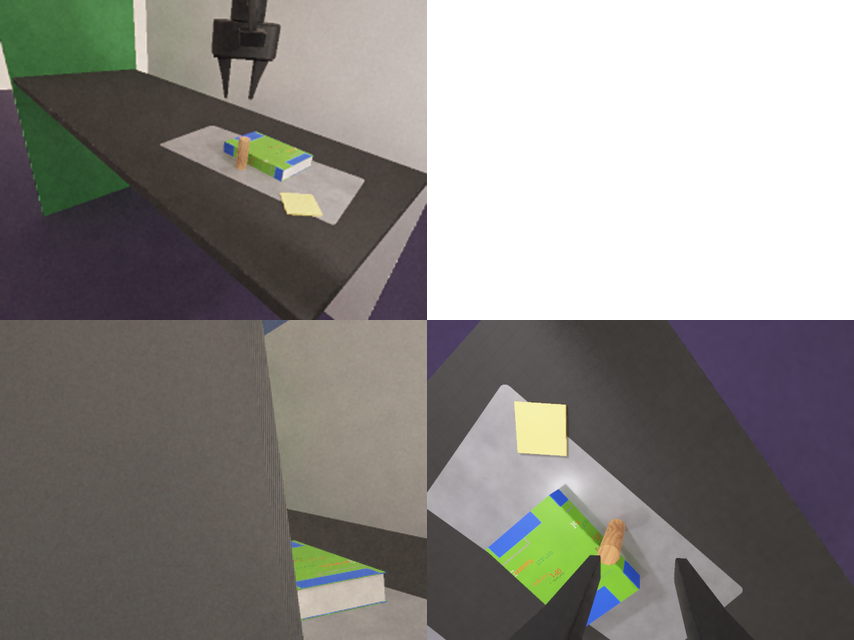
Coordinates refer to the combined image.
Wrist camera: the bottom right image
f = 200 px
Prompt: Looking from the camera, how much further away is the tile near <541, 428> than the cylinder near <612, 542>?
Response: 0.038 m

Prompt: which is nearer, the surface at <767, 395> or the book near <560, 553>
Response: The book near <560, 553>

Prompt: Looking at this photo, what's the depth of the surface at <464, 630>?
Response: 0.379 m

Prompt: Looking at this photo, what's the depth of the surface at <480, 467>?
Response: 0.310 m

